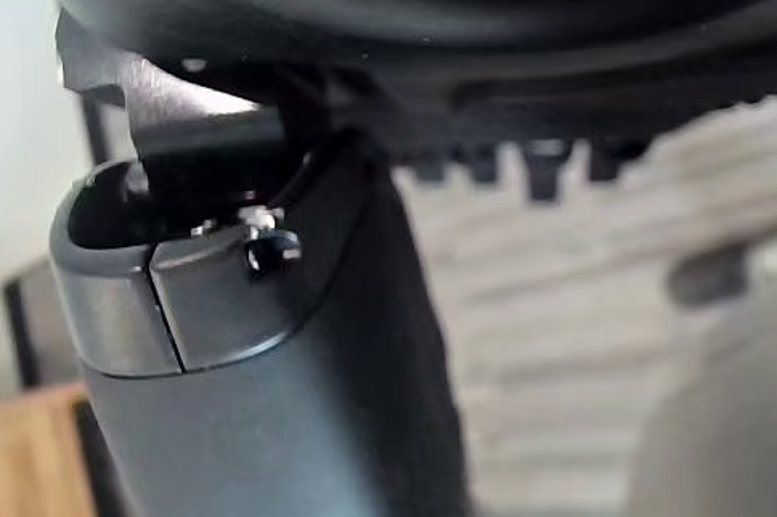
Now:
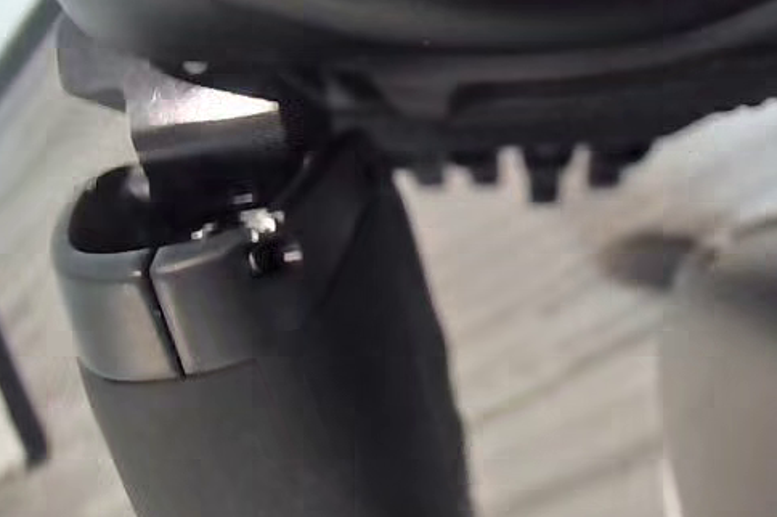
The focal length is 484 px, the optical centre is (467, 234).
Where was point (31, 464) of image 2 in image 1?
hidden
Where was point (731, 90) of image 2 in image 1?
on the gripper
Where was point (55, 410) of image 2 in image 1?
hidden
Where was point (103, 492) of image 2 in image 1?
hidden
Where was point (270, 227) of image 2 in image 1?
moved
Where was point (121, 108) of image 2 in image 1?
on the gripper
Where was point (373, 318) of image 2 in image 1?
on the gripper
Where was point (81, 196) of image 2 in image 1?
on the gripper
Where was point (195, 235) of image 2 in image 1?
on the gripper
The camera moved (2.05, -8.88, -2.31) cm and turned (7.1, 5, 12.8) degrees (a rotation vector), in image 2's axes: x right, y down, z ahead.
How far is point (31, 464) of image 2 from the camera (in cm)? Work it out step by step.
Match in image 1: hidden, so can't triangulate
Depth by eye ≈ 97.8 cm
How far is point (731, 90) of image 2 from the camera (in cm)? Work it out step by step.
Match in image 1: it moves with the camera, so can't triangulate
Depth by eye ≈ 6.2 cm
